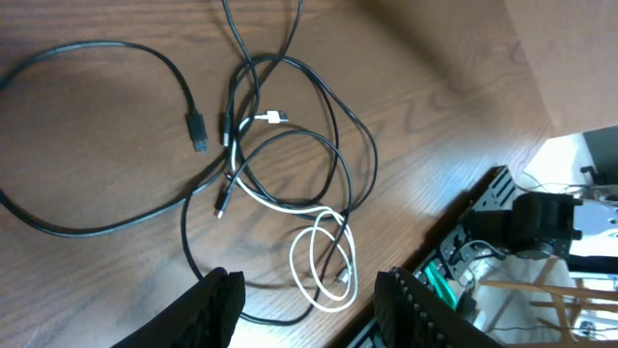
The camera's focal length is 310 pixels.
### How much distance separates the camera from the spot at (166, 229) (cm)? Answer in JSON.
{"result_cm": 30.2}

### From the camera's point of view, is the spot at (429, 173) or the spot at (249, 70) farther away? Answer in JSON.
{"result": "spot at (429, 173)"}

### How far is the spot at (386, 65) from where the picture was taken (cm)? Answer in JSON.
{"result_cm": 51.8}

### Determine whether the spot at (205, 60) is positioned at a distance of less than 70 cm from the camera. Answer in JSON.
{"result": true}

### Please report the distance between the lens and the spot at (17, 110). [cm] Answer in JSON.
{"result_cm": 25.5}

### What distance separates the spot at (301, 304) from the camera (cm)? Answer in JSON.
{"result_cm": 36.8}

